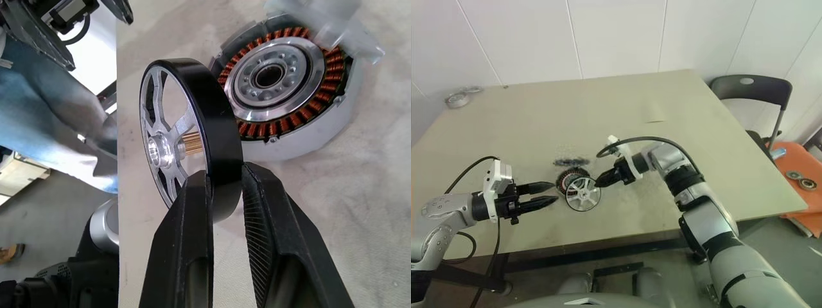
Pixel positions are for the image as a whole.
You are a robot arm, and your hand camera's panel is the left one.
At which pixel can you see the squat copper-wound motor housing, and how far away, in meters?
[289, 83], 0.138 meters

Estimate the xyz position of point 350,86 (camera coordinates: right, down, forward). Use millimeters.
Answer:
(71, -32, 124)

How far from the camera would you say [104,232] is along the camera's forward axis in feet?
1.109

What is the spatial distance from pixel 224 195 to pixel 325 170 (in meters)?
0.068

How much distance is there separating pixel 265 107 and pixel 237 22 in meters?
0.121

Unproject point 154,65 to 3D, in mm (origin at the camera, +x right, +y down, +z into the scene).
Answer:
(-24, -41, 121)

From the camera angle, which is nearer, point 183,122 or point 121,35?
point 183,122

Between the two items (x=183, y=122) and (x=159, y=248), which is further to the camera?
(x=183, y=122)

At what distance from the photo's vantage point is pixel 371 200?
118mm

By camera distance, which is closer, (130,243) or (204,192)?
(204,192)

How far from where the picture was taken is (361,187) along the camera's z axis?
0.123 m

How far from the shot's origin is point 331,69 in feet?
0.424

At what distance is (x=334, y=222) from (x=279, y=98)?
69 millimetres

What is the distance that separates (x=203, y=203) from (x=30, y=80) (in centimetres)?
94.5

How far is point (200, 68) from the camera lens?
0.104 metres

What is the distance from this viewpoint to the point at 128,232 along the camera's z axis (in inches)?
8.03

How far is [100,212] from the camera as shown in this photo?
35.9 cm

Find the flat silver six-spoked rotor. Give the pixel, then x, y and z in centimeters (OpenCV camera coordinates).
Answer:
(182, 138), at (-1.1, -0.7, 12.9)

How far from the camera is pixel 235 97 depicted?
5.94 inches
